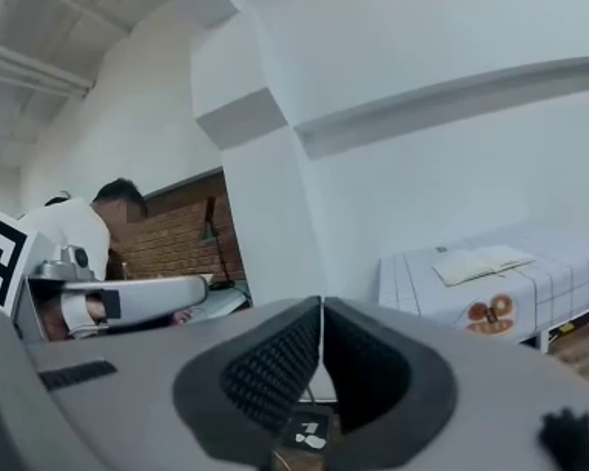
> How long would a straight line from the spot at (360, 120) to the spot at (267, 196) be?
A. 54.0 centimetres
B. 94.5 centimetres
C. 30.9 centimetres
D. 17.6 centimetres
A. 54.0 centimetres
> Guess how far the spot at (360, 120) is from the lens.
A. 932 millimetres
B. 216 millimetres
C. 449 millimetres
A. 932 millimetres
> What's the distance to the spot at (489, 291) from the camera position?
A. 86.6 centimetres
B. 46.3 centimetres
B. 46.3 centimetres
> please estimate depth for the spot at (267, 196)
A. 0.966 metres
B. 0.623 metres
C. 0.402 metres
A. 0.966 metres
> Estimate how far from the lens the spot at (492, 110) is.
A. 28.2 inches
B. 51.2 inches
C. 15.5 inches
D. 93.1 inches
A. 28.2 inches
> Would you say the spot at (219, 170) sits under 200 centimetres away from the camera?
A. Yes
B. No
A. Yes
